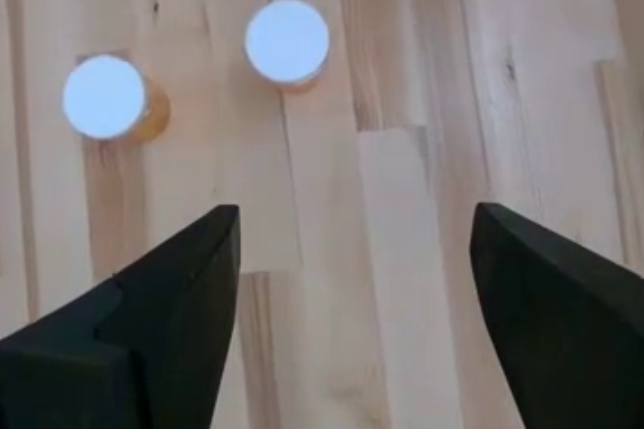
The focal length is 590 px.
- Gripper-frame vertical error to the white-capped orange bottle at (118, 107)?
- down: 0.043 metres
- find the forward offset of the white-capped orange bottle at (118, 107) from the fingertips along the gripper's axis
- about 0.203 metres
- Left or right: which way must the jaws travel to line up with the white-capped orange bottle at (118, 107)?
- left
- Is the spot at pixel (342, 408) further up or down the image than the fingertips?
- down
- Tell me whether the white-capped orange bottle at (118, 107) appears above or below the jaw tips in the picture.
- above
